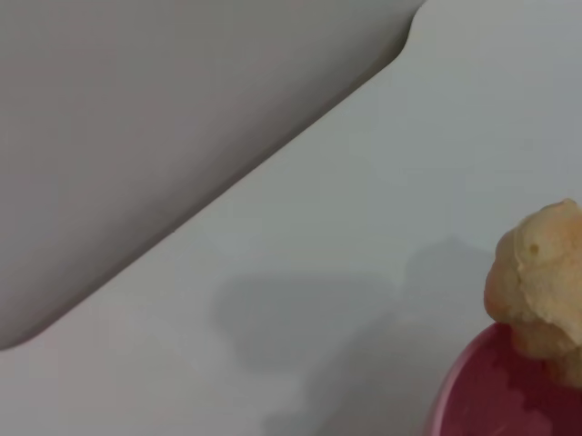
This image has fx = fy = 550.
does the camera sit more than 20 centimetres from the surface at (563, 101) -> Yes.
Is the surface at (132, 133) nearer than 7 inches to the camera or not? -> No.
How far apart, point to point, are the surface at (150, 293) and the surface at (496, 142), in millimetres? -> About 232 millimetres.
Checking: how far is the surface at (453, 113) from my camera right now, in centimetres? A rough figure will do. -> About 36 centimetres.
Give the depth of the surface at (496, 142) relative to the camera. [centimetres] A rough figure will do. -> About 35 centimetres.
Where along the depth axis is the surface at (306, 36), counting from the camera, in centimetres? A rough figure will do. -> About 36 centimetres.
